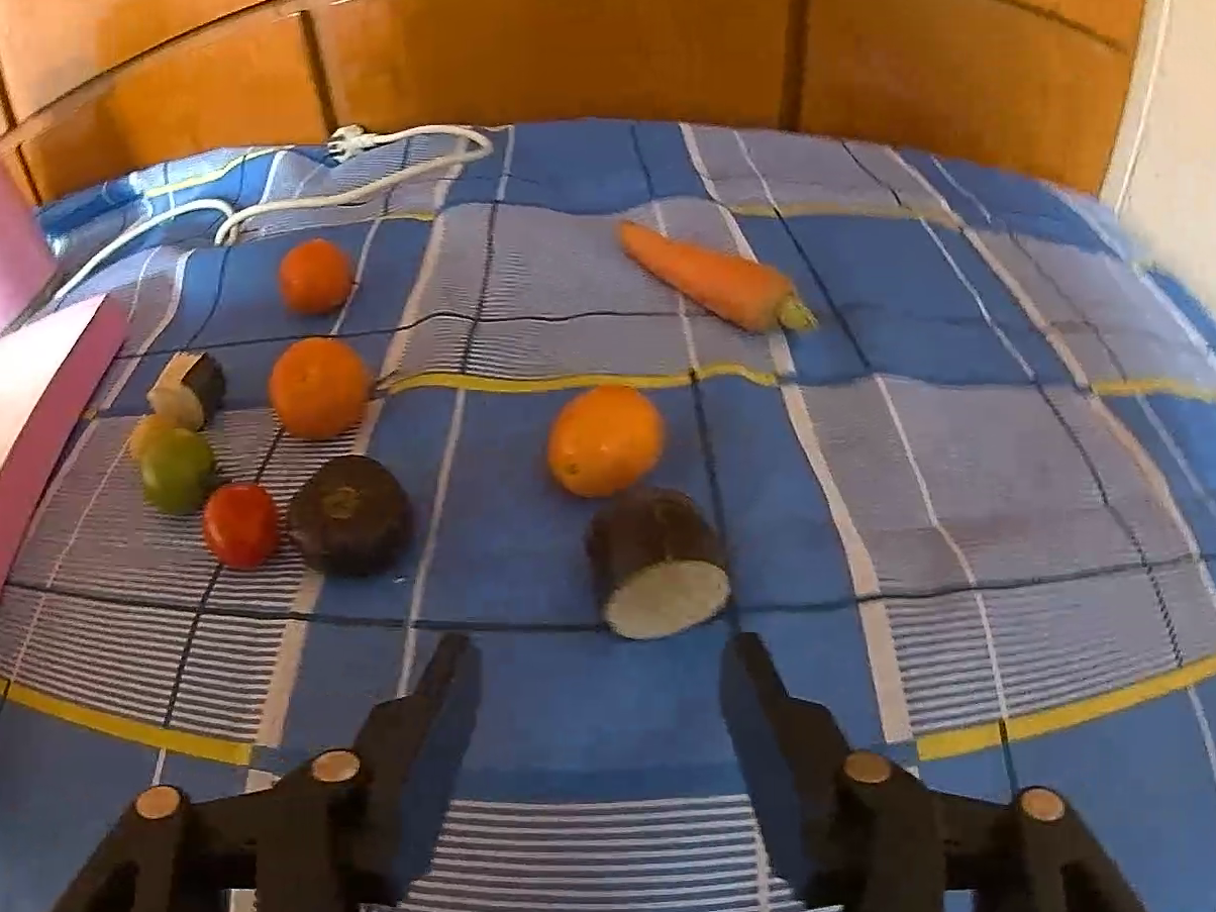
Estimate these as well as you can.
estimated width of the dark brown cylindrical chunk at (653, 548)	1.4 inches
camera depth of the dark brown cylindrical chunk at (653, 548)	6.1 inches
the red tomato at (238, 516) camera distance	7.1 inches
the red tomato at (238, 516) distance from the carrot at (749, 293)	8.5 inches
